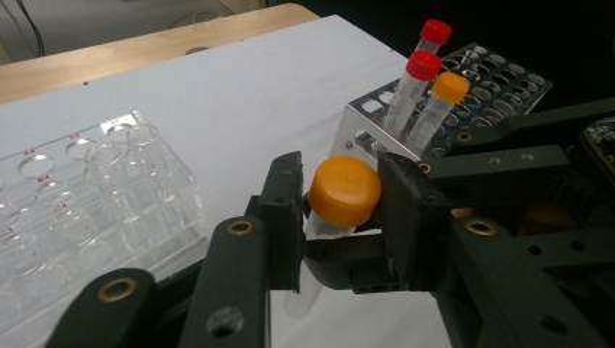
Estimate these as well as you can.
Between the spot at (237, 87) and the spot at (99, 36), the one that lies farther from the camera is the spot at (99, 36).
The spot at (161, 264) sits 22.6 centimeters from the camera.
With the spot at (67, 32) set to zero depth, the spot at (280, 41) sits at -109.5 centimeters.
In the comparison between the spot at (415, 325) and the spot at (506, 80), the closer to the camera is the spot at (415, 325).
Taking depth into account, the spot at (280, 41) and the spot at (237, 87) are 13.0 centimeters apart.
